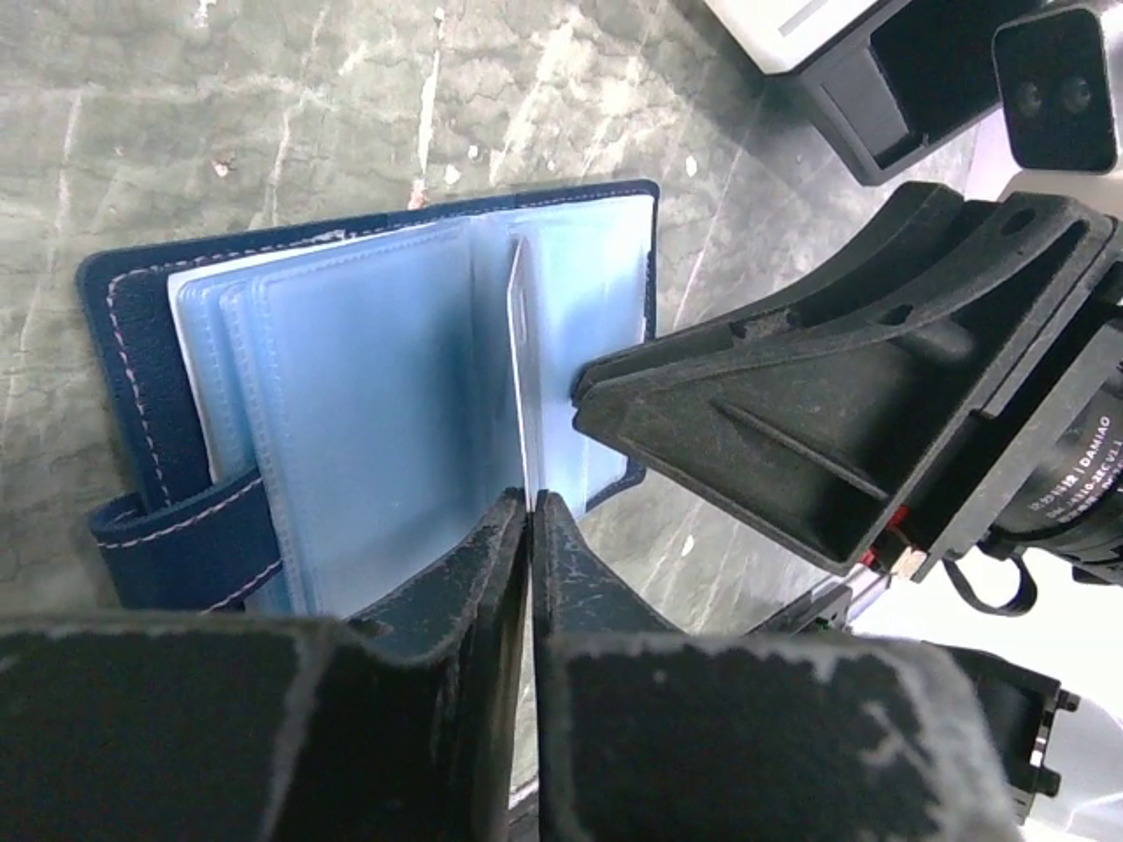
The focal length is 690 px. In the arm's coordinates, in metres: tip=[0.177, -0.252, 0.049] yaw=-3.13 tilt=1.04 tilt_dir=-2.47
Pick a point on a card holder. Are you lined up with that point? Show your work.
Card holder: pixel (348, 372)
Spot straight below the gripper: (453, 475)
Error right in the image ≈ -0.027 m
Error up in the image ≈ 0.031 m
Image right, in the arm's axes = (cos(yaw), sin(yaw)) = (cos(-3.13), sin(-3.13)) = (-1.000, -0.012)
Image up, in the arm's axes = (-sin(yaw), cos(yaw)) = (0.012, -1.000)
Move = error right * image right + error up * image up = -0.027 * (-1.000, -0.012) + 0.031 * (0.012, -1.000) = (0.027, -0.031) m
Target = tip + move = (0.177, -0.252) + (0.027, -0.031) = (0.204, -0.283) m
Distance to move = sqrt(0.027^2 + (-0.031)^2) = 0.041 m
Lined up (within 0.02 m)? 0.041 >= 0.02, so no
